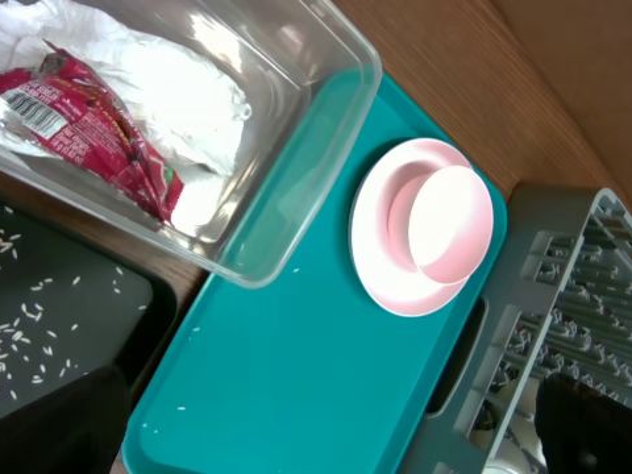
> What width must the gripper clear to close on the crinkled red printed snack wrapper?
A gripper closing on the crinkled red printed snack wrapper needs an opening of about 48 millimetres.
